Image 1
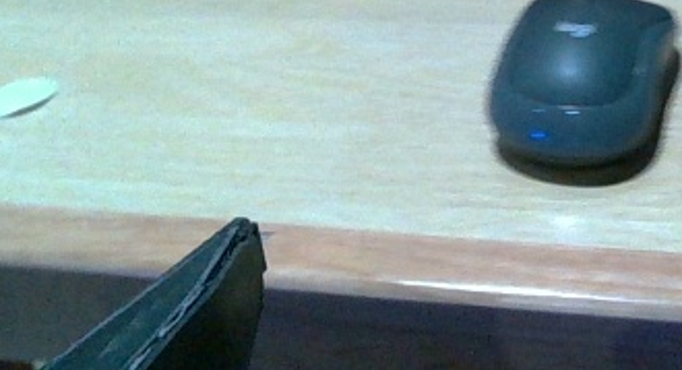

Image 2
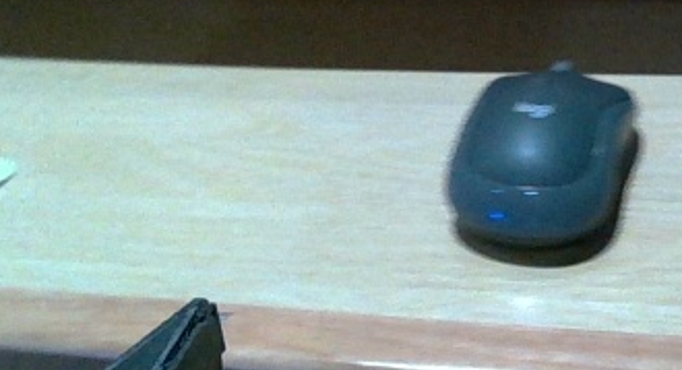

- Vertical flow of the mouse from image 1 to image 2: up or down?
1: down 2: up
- 1
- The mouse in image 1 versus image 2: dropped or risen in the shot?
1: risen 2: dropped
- 1
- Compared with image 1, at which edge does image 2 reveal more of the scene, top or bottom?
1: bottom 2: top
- 2
